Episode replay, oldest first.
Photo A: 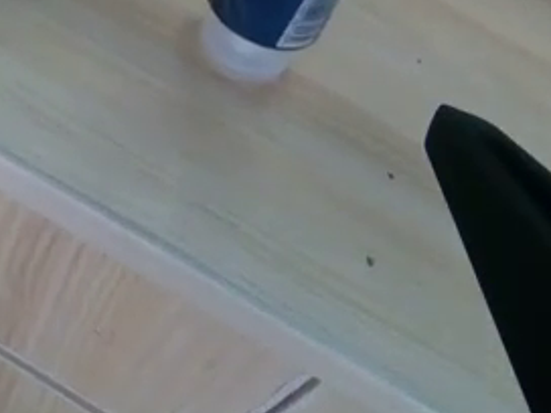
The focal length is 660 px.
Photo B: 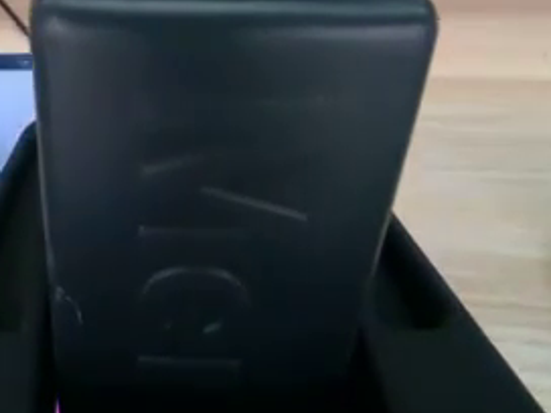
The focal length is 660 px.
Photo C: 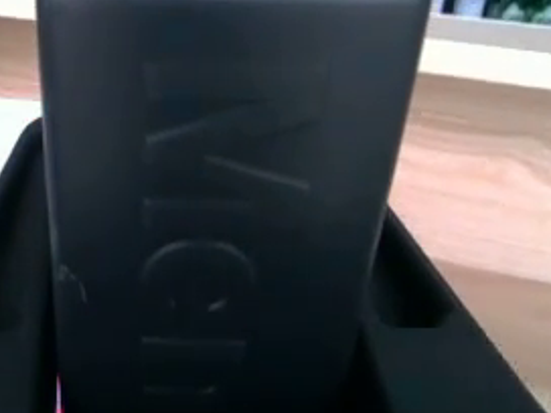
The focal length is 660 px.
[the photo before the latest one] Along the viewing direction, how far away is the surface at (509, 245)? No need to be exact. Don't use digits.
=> thirty centimetres
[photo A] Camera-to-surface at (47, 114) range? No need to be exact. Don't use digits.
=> twenty-seven centimetres
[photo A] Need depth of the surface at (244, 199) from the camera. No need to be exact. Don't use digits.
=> twenty-nine centimetres
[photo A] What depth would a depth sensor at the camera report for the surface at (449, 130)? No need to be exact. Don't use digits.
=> twelve centimetres
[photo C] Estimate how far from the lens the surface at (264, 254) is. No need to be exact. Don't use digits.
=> seven centimetres
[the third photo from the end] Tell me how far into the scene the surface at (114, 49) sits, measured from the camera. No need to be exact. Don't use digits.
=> thirty centimetres
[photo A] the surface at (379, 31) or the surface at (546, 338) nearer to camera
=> the surface at (546, 338)
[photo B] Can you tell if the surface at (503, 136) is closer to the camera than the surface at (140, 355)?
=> no
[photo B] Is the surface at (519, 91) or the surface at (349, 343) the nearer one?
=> the surface at (349, 343)
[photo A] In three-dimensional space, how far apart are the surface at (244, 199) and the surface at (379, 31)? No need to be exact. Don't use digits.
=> seventeen centimetres
